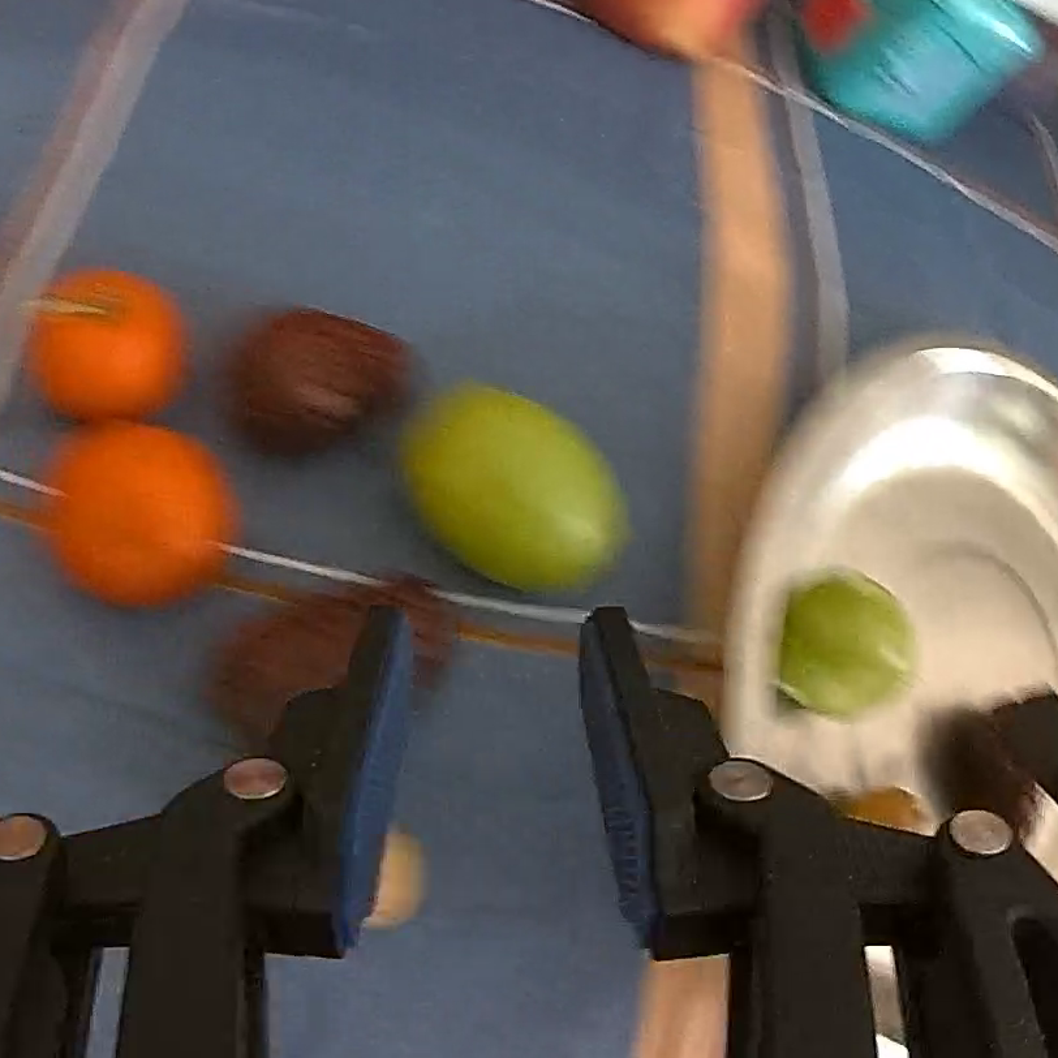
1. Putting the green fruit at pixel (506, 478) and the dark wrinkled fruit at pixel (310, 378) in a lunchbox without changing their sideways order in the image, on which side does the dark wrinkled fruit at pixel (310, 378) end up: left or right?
left
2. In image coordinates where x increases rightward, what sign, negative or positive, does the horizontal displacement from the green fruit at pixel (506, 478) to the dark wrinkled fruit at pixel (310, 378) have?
negative
